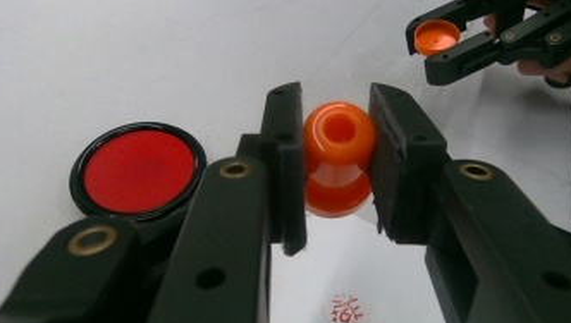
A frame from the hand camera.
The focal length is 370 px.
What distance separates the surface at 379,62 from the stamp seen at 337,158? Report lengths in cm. 23.7 cm
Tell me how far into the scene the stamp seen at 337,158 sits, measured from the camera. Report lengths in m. 0.097 m
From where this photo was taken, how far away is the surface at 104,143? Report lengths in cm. 21.2 cm
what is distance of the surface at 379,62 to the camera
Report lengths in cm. 30.9 cm
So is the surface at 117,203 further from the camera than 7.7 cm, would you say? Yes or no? yes
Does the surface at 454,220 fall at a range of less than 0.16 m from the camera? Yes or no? yes
